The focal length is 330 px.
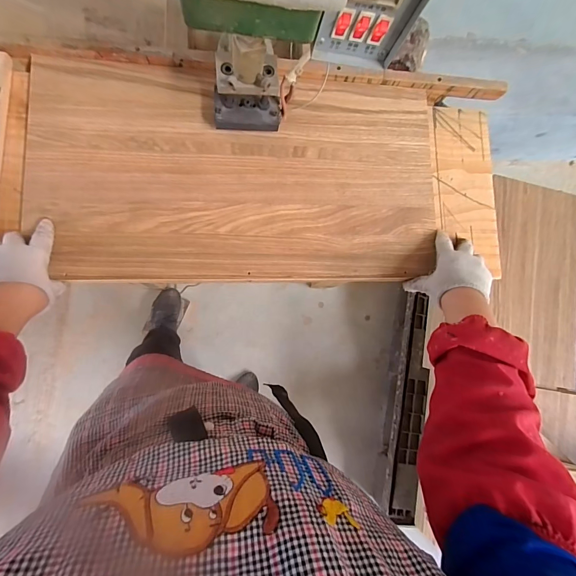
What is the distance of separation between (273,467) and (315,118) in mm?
511

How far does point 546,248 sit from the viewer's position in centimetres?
103.5

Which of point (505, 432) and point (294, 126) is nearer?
point (505, 432)

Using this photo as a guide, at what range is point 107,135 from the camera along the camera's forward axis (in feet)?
1.597

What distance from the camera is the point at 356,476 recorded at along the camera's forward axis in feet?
4.046

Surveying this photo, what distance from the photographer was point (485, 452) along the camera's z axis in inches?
12.38

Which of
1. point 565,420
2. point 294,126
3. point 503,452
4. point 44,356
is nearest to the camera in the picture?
point 503,452

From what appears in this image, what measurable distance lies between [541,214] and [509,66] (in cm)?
60.7

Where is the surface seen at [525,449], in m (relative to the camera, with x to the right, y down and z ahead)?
(0.221, 0.150, 0.305)

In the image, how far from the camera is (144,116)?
49.9cm

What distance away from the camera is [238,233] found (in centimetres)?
50.5

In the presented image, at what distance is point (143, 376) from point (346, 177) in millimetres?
499

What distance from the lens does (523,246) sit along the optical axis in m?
1.012

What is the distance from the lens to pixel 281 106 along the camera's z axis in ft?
1.672

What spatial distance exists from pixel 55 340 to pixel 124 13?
41.04 inches

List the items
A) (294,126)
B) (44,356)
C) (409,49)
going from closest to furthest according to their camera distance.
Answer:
(294,126) < (409,49) < (44,356)

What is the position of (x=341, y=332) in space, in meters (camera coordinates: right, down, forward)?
(0.223, 0.186, 1.360)

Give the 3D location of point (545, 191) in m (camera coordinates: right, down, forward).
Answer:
(0.819, -0.306, 1.045)

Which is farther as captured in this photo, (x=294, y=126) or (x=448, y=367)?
(x=294, y=126)

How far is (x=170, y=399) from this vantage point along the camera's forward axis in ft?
1.354

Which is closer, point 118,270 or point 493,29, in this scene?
point 118,270

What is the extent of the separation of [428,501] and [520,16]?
1664 millimetres

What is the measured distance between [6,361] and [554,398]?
53.24 inches
